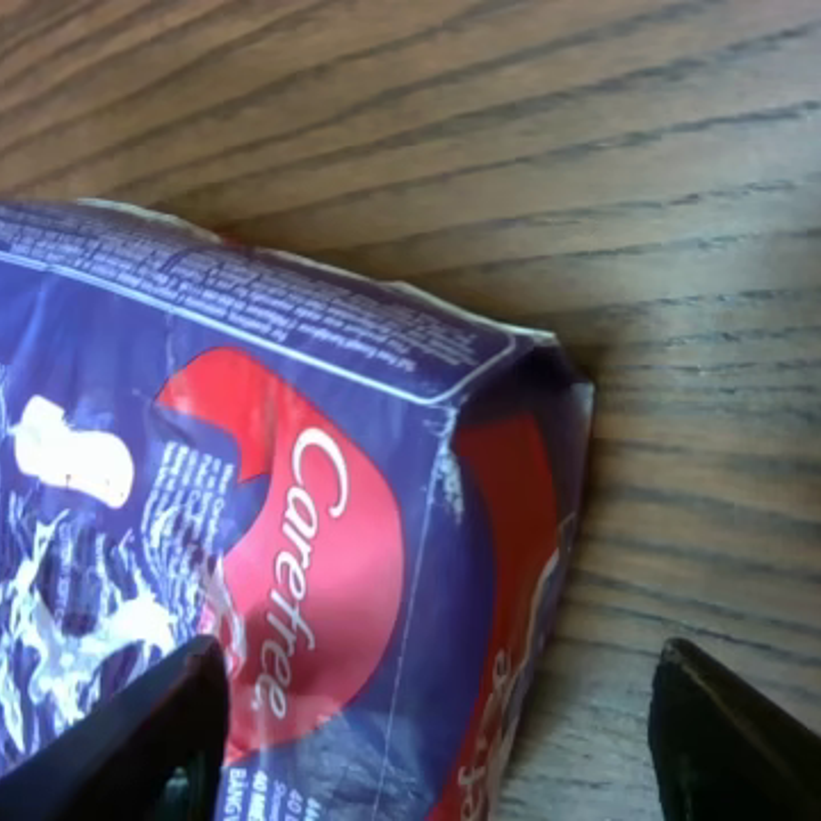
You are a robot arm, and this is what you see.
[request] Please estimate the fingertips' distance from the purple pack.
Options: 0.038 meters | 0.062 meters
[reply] 0.038 meters
